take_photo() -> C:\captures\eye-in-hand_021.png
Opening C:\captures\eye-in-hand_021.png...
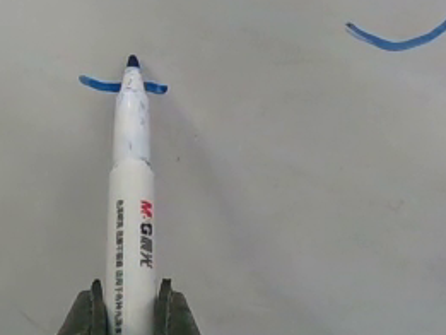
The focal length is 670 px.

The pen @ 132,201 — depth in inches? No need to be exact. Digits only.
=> 5
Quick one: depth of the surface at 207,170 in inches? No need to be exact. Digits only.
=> 7
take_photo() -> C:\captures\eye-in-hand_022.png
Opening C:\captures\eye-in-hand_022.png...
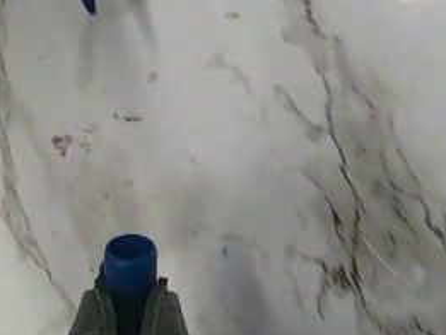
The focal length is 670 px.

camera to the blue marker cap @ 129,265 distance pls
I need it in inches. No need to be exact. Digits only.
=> 5
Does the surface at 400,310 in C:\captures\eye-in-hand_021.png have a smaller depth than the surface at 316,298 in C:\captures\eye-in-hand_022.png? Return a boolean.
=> False
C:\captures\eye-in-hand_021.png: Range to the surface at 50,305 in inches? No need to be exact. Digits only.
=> 8
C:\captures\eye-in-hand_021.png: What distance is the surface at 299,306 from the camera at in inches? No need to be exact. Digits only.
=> 8
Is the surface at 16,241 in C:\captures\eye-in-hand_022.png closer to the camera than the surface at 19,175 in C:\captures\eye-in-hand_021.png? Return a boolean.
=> False
